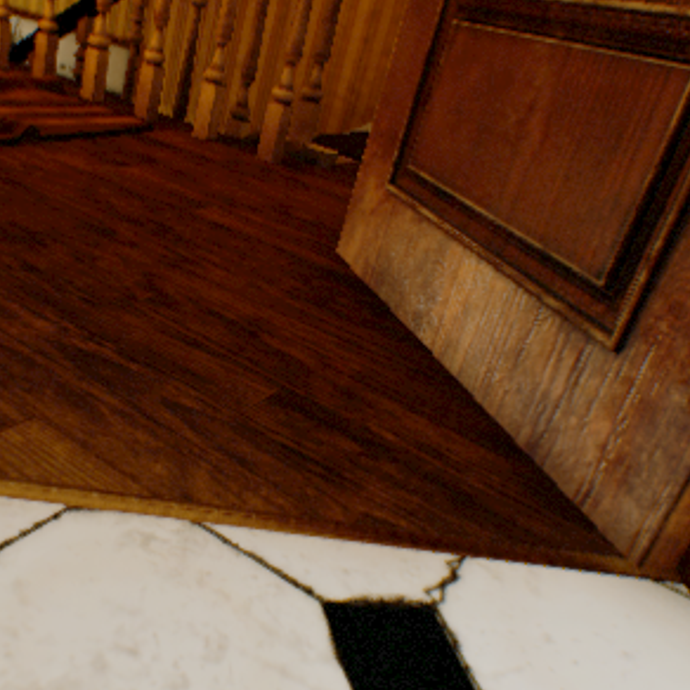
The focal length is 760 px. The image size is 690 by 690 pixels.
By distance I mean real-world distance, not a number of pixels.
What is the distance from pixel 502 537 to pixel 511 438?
0.32 metres

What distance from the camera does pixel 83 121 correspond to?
2.83 metres

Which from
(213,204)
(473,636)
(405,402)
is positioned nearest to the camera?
(473,636)

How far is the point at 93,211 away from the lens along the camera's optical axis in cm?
196

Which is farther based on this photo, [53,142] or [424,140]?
[53,142]

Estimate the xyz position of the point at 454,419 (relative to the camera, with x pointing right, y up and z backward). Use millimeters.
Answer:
(184, -134, -1440)

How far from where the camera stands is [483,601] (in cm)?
100

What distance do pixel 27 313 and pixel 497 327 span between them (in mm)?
884

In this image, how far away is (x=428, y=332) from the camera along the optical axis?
1.71m

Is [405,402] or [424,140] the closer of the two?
[405,402]

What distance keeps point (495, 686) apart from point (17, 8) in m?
6.61

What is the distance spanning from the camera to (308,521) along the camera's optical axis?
103 cm

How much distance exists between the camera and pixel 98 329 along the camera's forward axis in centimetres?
136

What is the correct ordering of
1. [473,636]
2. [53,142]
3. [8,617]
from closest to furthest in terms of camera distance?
[8,617]
[473,636]
[53,142]

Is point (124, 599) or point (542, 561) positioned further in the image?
point (542, 561)

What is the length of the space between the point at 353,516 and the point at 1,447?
1.63ft

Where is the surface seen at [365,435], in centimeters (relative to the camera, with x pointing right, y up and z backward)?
(2, -15, -129)

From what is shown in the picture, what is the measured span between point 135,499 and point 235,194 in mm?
1691

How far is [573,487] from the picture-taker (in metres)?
1.29

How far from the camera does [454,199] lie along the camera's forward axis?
1.67 m

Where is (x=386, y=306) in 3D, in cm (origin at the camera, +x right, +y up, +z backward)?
(8, 10, -189)

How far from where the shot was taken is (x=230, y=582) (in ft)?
2.91

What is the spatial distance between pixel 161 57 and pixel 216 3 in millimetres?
2218
